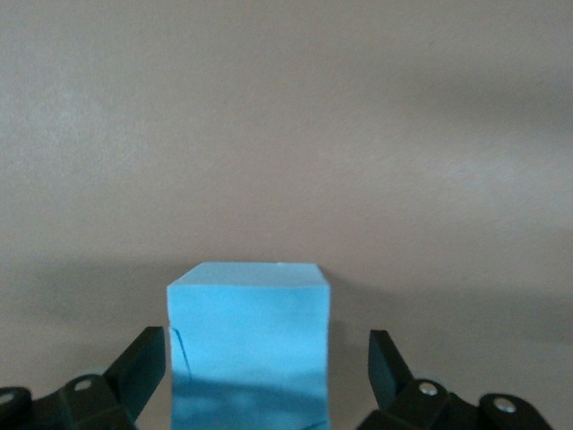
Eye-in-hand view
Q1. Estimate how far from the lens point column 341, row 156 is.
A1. Around 17.5 cm.

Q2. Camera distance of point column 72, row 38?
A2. Somewhere near 17.4 cm.

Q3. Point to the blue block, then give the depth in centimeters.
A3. column 248, row 344, 12.6 cm

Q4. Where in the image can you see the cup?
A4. I can't see the cup here.

